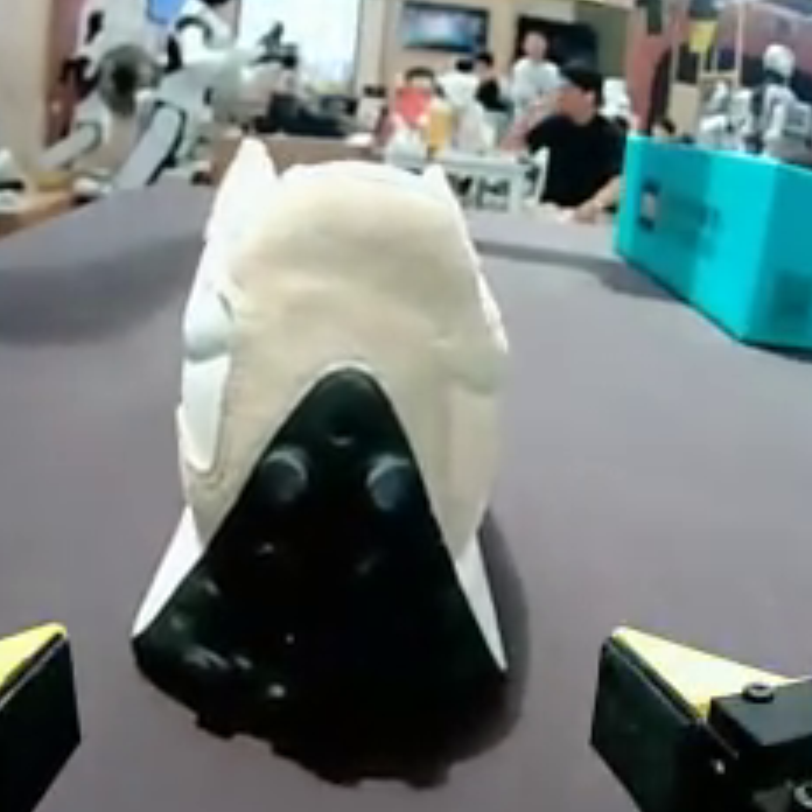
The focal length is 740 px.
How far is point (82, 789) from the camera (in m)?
0.134
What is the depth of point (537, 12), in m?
6.168
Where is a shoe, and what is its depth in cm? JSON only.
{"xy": [316, 614], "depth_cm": 14.4}
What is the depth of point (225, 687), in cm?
15.7
